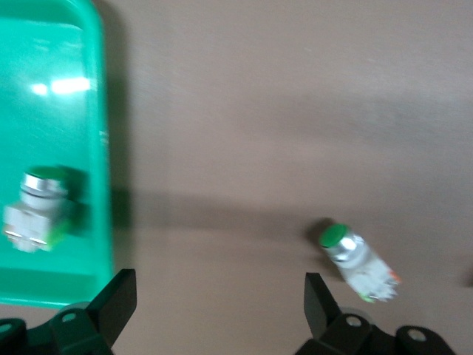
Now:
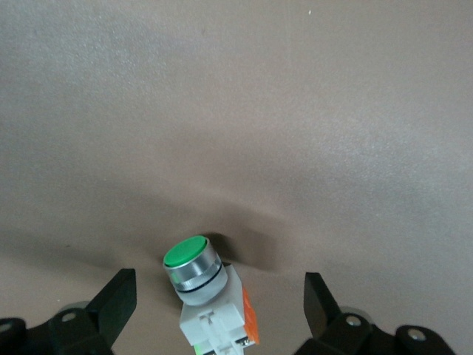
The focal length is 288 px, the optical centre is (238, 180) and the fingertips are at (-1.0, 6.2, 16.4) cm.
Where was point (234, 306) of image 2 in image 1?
[377, 261]
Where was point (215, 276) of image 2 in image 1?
[357, 246]
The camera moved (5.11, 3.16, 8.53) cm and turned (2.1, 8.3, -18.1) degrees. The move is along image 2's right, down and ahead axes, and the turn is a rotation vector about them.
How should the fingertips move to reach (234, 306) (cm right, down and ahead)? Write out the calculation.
In image 1: (377, 261)
Lens distortion: small
Corrected for the turn = (377, 261) rotated by (-2.1, -8.3, 18.1) degrees = (299, 300)
Parallax in x = 299 - 234 = 65 px
Pixels from centre = 299 - 238 = 61 px
Depth = (focal length * move right - pixels from centre * move ahead) / parallax = (288 * 5.11 - 61 * 8.53) / 65 = (1471.68 - 520.33) / 65 = 951.35 / 65 = 14.6 cm
Right of the camera = (x - centre x) * depth / focal length = (234 - 238) * 14.6 / 288 = -0.2 cm
Down from the camera = (y - centre y) * depth / focal length = (306 - 180) * 14.6 / 288 = 6.4 cm
Offset = (right, down, depth) - fingertips = (-0.2, 6.4, 14.6) - (-1.0, 6.2, 16.4) = (0.8, 0.2, -1.8) cm
Is that point where the fingertips would close? yes
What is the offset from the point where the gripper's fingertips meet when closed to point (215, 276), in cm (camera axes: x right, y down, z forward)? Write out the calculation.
In image 1: (357, 246)
Lens distortion: small
Corrected for the turn = (357, 246) rotated by (-2.1, -8.3, 18.1) degrees = (286, 280)
Parallax in x = 286 - 215 = 71 px
Pixels from centre = 286 - 238 = 48 px
Depth = (focal length * move right - pixels from centre * move ahead) / parallax = (288 * 5.11 - 48 * 8.53) / 71 = (1471.68 - 409.44) / 71 = 1062.24 / 71 = 15.0 cm
Right of the camera = (x - centre x) * depth / focal length = (215 - 238) * 15.0 / 288 = -1.2 cm
Down from the camera = (y - centre y) * depth / focal length = (276 - 180) * 15.0 / 288 = 5.0 cm
Offset = (right, down, depth) - fingertips = (-1.2, 5.0, 15.0) - (-1.0, 6.2, 16.4) = (-0.2, -1.2, -1.4) cm
Is that point where the fingertips would close? maybe
